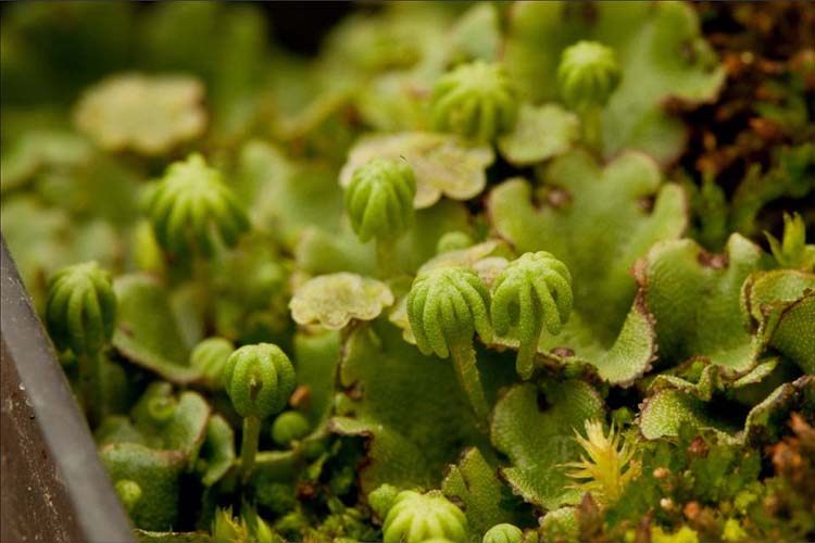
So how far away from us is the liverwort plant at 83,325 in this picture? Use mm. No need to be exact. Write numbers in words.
one hundred twenty-five millimetres
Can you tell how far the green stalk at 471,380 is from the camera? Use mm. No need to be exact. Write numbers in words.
one hundred twenty millimetres
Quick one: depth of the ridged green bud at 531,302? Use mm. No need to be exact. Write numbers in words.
one hundred fourteen millimetres
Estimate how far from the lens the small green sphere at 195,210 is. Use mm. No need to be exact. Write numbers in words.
one hundred thirty-three millimetres
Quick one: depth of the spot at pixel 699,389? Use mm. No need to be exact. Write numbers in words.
one hundred fifteen millimetres
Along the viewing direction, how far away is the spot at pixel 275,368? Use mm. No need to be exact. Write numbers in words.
one hundred seventeen millimetres
